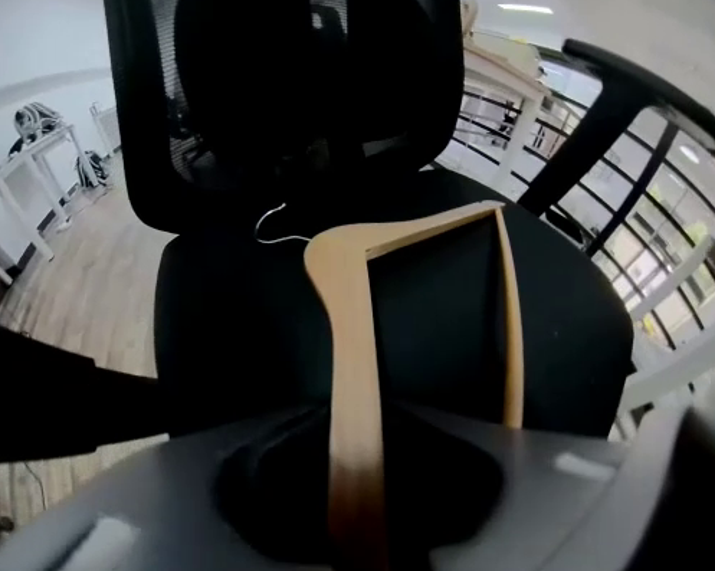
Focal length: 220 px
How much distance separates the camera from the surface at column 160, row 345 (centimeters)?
Roughly 12.7 centimeters.
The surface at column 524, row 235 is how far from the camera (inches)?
Estimated at 9.3 inches.
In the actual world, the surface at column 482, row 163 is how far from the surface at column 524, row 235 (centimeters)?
About 157.1 centimeters, straight-line.
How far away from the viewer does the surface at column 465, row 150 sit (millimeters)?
Roughly 1417 millimeters.
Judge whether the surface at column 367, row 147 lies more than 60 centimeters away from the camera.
no
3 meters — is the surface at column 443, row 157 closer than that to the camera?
yes
